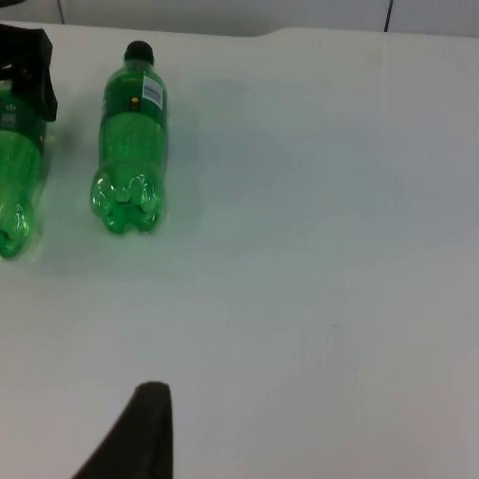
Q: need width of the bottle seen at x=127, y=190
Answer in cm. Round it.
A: I'd estimate 6 cm.
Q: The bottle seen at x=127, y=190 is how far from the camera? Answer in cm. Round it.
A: About 49 cm.
